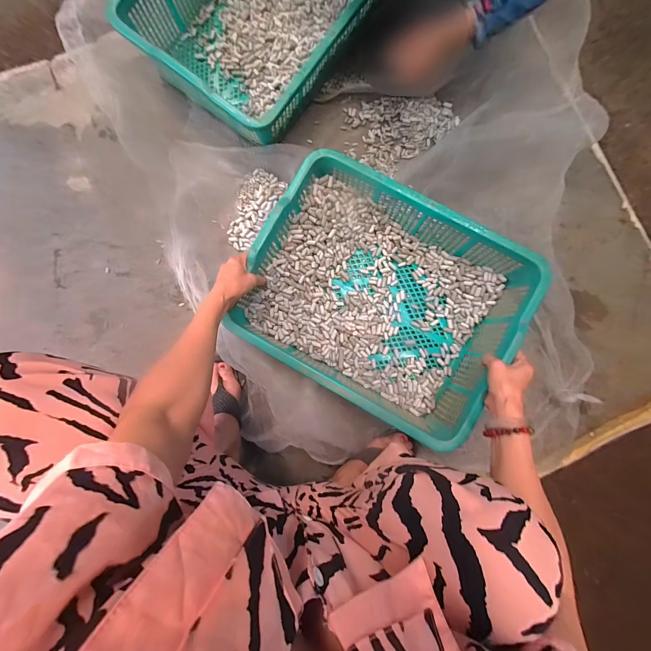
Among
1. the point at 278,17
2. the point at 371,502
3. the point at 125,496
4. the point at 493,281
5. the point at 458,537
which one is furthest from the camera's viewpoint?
the point at 278,17

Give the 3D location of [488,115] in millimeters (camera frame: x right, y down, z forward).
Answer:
(344, -443, 610)

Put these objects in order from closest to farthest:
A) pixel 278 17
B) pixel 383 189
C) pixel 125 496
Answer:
pixel 125 496 < pixel 383 189 < pixel 278 17

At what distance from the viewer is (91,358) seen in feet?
2.03

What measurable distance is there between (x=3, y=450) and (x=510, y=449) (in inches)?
21.40

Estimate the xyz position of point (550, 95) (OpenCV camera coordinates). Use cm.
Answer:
(52.0, -53.2, 66.8)

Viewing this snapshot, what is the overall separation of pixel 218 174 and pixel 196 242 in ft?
0.56

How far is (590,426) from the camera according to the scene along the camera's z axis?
64.0cm

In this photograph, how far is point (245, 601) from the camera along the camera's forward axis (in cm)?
15.3

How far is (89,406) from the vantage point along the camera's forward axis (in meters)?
0.28

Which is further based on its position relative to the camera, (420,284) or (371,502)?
(420,284)

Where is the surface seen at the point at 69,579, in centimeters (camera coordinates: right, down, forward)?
(-10.2, 10.1, 11.5)

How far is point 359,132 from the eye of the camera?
665mm

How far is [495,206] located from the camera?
2.136ft

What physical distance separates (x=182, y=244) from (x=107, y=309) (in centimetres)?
22.7

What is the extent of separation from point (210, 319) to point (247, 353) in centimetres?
17.7

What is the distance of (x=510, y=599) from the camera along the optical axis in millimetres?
210

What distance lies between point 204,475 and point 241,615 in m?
0.27

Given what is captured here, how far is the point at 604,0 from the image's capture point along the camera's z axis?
872 millimetres

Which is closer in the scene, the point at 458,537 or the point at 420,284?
the point at 458,537

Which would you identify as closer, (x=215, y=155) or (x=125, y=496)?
(x=125, y=496)

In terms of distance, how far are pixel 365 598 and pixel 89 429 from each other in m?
0.28

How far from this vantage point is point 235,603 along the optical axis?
14.9 cm
